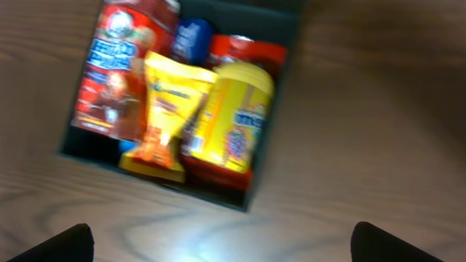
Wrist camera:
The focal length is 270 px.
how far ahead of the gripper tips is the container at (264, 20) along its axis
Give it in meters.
0.231 m more.

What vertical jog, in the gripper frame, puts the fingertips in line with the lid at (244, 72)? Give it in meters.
The gripper's vertical error to the lid at (244, 72), expressed in its own frame, is 0.032 m up.

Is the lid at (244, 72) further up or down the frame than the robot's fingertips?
The lid at (244, 72) is further up in the frame.

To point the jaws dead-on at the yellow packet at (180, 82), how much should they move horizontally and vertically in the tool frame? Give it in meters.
It's 0.038 m left and 0.021 m up in the gripper's frame.

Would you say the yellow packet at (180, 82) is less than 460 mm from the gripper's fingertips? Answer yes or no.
Yes

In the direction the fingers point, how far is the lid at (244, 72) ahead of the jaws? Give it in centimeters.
It's 17.2 cm.

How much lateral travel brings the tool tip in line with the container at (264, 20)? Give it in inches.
Something like 1.8 in right.

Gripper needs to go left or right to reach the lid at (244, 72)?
Should be right.

